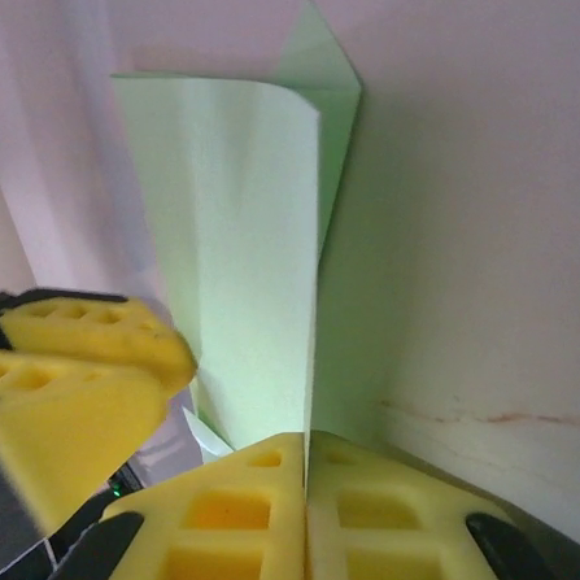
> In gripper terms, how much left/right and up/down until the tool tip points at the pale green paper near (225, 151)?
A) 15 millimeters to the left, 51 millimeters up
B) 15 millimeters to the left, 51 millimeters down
A
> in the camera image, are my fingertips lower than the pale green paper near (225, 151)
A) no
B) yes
B
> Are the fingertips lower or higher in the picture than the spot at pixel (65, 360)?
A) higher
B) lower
B
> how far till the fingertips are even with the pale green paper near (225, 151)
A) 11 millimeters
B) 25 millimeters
B
